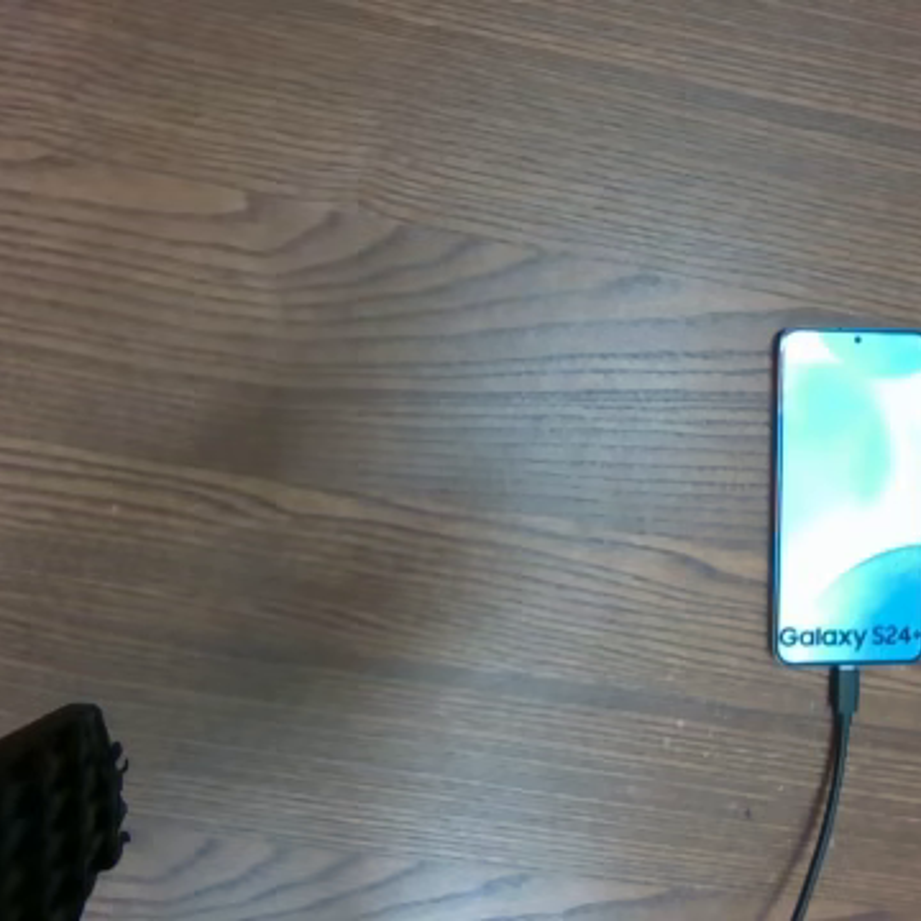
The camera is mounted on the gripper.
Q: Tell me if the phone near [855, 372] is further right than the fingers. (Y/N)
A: Y
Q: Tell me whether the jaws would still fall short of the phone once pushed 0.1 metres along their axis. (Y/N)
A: Y
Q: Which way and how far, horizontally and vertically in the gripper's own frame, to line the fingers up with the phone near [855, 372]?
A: right 0.154 metres / down 0.060 metres
